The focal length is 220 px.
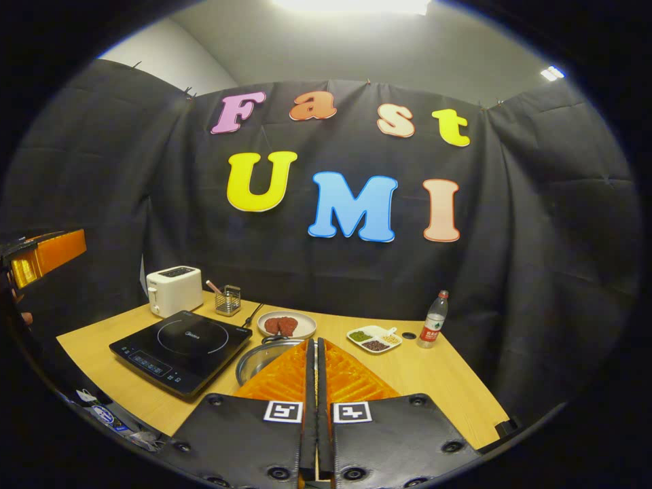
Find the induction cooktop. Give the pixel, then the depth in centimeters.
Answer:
(180,348), 37.3 centimeters

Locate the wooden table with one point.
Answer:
(424, 380)

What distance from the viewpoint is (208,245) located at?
945mm

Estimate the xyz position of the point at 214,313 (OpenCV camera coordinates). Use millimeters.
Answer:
(-415, 291, 703)

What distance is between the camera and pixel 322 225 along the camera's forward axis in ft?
2.971

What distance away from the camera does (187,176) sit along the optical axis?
0.915 meters

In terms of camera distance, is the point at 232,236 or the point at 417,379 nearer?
the point at 417,379

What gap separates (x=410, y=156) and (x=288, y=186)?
0.568m

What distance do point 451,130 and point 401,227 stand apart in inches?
25.68

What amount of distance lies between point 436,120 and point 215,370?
1371 millimetres

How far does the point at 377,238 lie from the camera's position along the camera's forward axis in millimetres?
882

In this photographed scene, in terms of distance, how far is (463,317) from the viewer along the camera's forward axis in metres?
0.809

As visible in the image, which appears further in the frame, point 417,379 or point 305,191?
point 305,191

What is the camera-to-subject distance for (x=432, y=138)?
838 mm

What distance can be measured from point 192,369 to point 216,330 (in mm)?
191

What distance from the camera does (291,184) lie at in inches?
36.00

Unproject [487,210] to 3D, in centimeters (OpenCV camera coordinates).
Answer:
(72.9, -17.5, 77.7)

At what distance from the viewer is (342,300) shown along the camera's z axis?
0.910 meters
